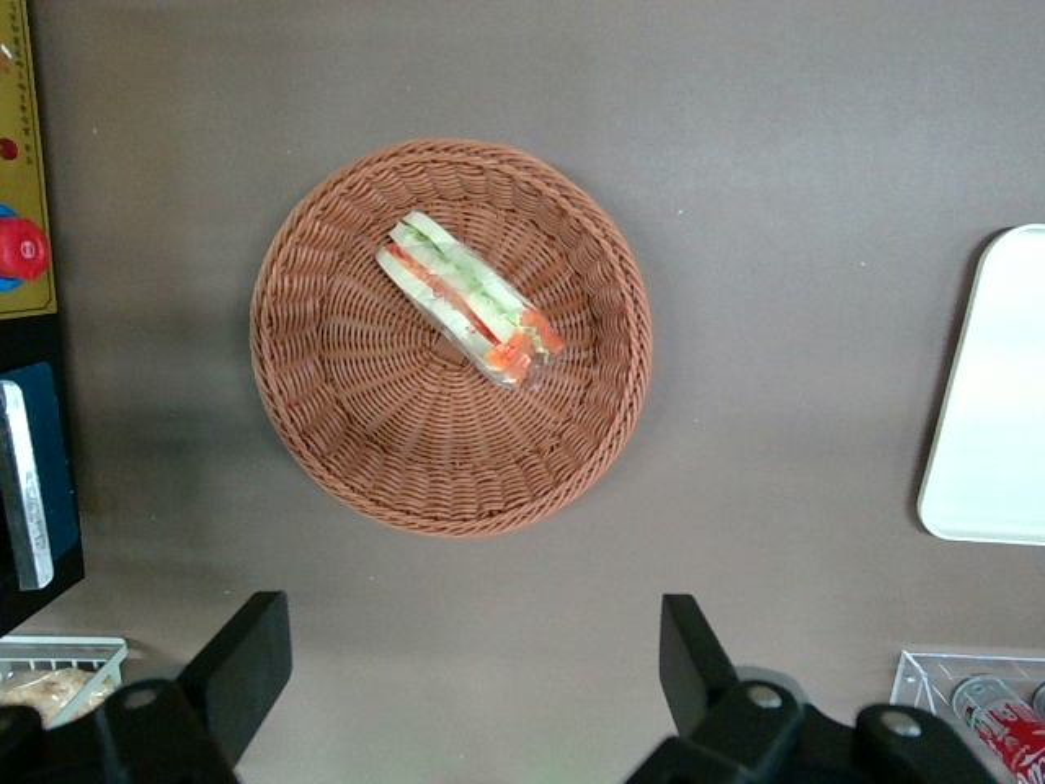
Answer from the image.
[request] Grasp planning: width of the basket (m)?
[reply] 0.291
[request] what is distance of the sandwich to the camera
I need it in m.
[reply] 0.397
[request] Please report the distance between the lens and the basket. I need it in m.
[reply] 0.507
